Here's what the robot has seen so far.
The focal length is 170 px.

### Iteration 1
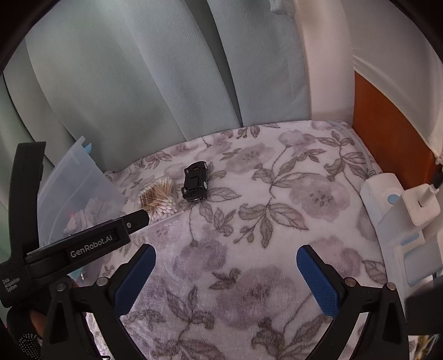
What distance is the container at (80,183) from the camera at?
20.6 centimetres.
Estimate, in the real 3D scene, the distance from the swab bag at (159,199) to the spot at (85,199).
14.1 centimetres.
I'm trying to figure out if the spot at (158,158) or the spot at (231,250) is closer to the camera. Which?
The spot at (231,250).

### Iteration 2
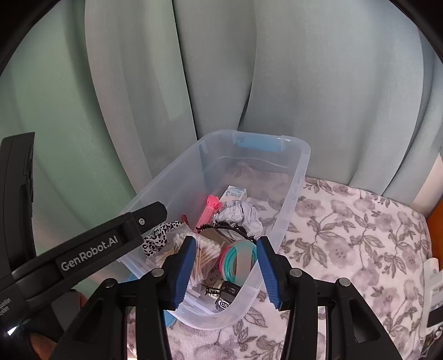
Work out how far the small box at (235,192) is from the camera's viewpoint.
39.5 centimetres.
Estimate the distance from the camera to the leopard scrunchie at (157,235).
23.4 centimetres.
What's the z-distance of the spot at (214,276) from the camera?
23.1 centimetres.
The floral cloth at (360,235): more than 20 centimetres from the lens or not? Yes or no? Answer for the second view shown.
Yes.
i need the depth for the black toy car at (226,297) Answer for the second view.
20.6 centimetres.
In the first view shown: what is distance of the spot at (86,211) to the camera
21.8 centimetres.
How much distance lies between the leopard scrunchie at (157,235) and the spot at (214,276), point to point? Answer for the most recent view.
10.3 centimetres.
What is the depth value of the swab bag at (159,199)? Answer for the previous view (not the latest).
23.6 centimetres.
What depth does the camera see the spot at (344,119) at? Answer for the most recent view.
24.3 centimetres.
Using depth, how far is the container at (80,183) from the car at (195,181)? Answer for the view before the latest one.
20.1 centimetres.
